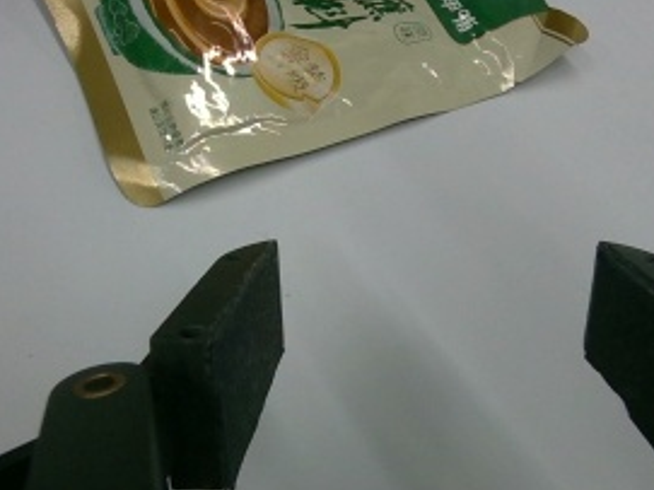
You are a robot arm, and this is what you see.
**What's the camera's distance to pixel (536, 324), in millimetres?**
~148mm

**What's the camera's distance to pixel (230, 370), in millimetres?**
~76mm

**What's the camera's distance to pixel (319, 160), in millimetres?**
~168mm

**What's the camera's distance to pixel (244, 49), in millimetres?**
~172mm

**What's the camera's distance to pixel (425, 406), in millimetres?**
~134mm

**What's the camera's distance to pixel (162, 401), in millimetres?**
~71mm

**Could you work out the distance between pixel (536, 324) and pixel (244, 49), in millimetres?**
~125mm

